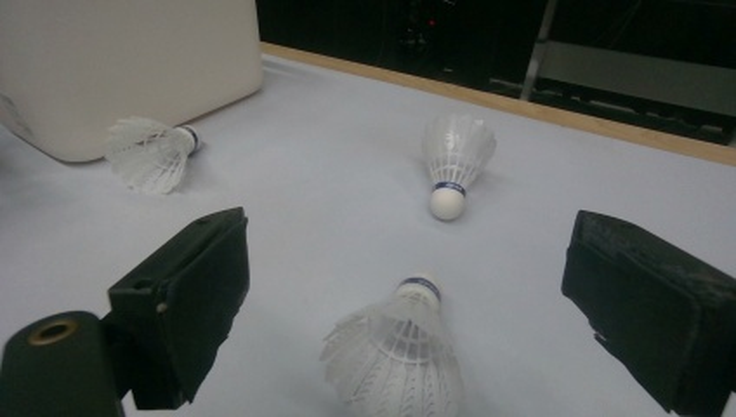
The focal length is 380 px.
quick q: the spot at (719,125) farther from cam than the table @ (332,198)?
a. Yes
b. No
a
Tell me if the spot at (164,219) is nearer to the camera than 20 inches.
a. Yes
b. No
a
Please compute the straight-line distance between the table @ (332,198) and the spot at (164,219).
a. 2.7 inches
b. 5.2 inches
b
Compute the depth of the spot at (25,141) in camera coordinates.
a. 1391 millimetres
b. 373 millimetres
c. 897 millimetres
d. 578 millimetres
b
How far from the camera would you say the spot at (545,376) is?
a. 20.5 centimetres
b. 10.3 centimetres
a
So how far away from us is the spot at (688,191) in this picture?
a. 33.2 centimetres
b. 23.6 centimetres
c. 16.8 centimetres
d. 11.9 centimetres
a
